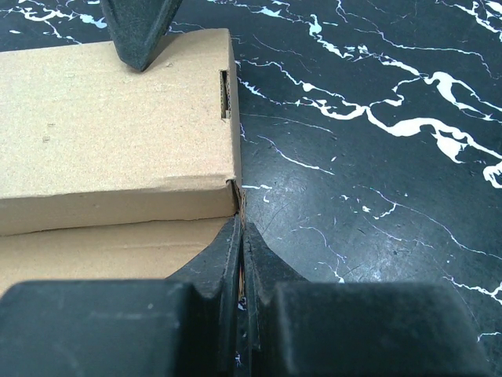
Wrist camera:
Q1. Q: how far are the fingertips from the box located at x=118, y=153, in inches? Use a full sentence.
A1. The distance separating the box located at x=118, y=153 from the fingertips is 3 inches.

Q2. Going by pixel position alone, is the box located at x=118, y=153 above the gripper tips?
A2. Yes.

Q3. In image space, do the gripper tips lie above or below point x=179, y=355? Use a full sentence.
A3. The gripper tips appear above point x=179, y=355 in the picture.

